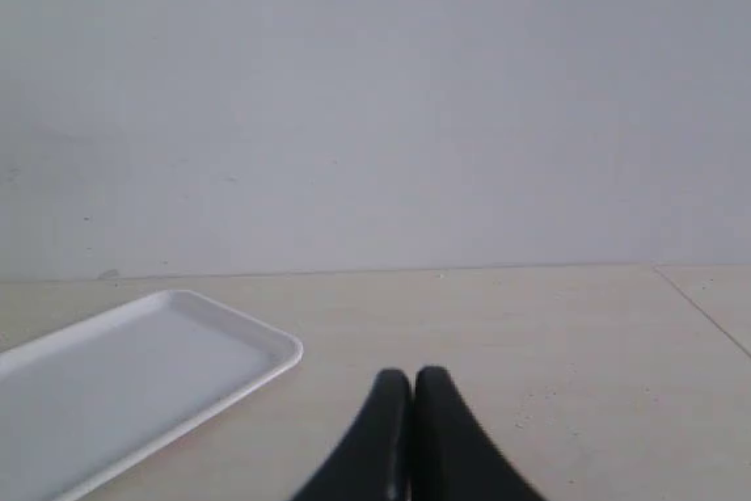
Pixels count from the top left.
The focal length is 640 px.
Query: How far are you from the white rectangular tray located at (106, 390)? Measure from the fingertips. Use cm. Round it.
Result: 45cm
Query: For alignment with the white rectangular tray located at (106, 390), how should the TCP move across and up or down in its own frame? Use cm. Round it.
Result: 23cm left and 20cm down
